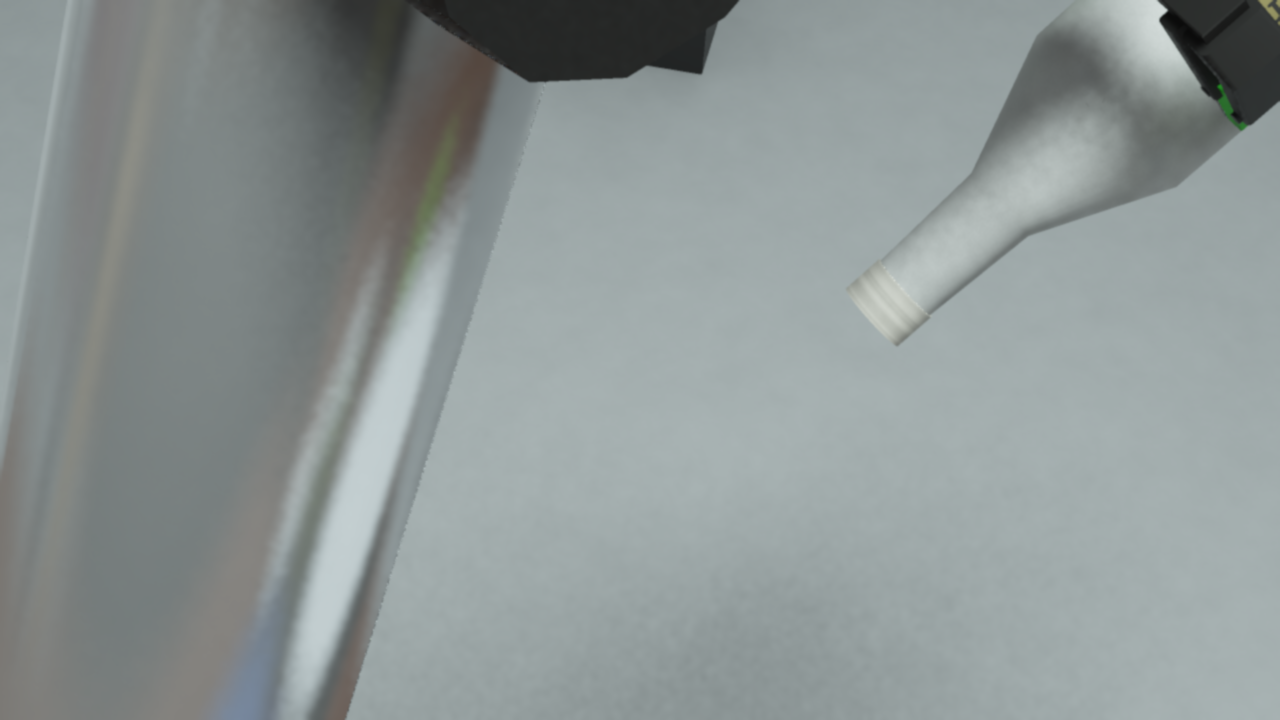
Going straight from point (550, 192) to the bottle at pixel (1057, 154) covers 150 centimeters.
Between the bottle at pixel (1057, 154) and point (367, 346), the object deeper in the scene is the bottle at pixel (1057, 154).
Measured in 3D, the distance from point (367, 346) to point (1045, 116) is 39 centimeters.
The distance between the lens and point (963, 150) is 216 centimeters.
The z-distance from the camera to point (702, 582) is 165 centimeters.
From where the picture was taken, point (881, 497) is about 174 centimeters away.
